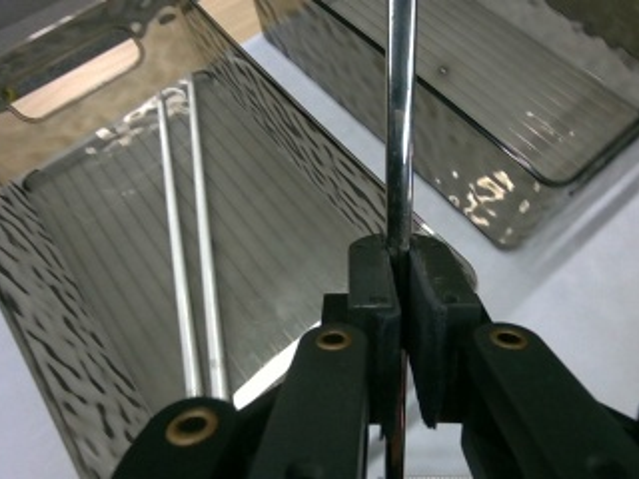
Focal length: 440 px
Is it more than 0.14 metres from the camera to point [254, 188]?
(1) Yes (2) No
(1)

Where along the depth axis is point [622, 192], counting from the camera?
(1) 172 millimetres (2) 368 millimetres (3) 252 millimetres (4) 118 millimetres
(3)

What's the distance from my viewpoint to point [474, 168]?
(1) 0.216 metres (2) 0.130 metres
(1)

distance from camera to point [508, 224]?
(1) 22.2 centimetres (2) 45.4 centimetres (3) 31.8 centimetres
(1)

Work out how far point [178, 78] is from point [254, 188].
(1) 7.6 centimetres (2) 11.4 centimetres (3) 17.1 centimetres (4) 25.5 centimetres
(2)

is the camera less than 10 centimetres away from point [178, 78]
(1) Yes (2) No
(2)

